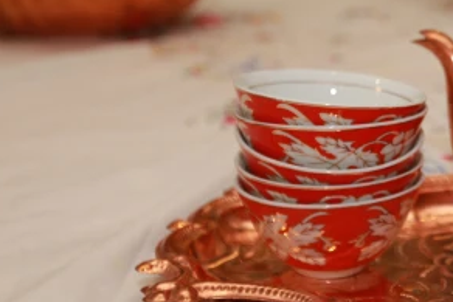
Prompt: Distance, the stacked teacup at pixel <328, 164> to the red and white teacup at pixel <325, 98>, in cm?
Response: 9.1 centimetres

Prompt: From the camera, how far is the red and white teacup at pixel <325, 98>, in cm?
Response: 98.2 centimetres

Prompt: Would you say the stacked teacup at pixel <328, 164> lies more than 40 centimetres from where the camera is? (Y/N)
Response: Y

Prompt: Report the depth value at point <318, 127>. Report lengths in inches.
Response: 35.0 inches

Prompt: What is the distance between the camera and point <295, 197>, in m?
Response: 0.890 metres

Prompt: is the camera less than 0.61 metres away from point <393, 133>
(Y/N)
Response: N

